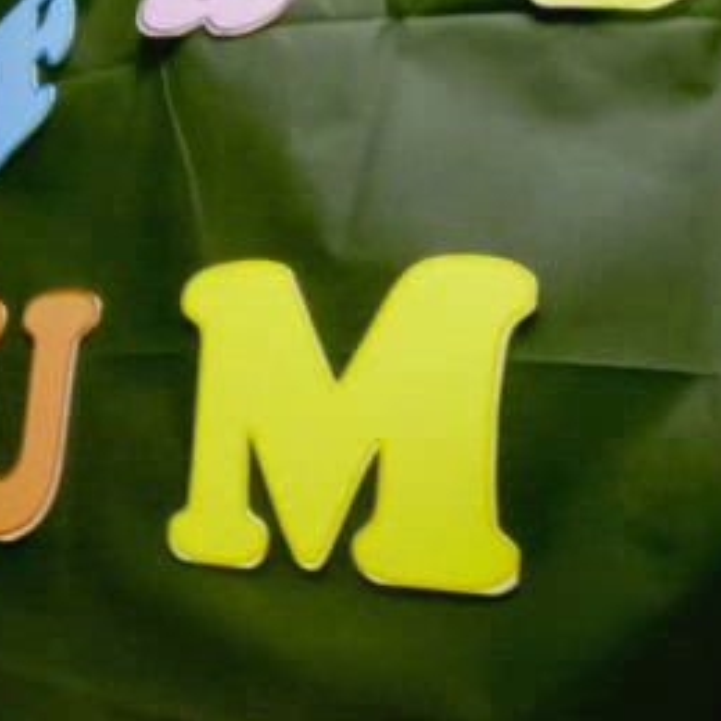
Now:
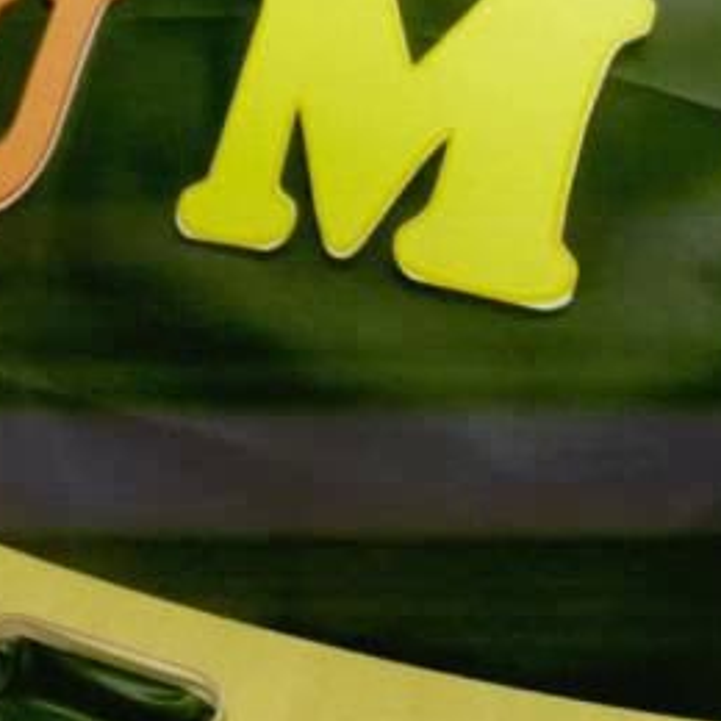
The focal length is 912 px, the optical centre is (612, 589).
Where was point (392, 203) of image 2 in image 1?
[344, 515]
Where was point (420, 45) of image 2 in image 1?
[339, 362]
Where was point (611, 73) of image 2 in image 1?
[510, 357]
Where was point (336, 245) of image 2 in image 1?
[305, 558]
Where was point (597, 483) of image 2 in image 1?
out of view
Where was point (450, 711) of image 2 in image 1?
out of view
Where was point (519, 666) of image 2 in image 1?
out of view
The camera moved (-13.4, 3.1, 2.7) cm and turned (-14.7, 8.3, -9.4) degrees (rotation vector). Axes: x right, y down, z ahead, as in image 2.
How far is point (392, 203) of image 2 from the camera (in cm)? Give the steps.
In image 1: (344, 515)
Lens distortion: too large to triangulate
Estimated depth ≈ 67.3 cm
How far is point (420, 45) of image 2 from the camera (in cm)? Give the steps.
In image 1: (339, 362)
Lens distortion: too large to triangulate
Estimated depth ≈ 61.4 cm
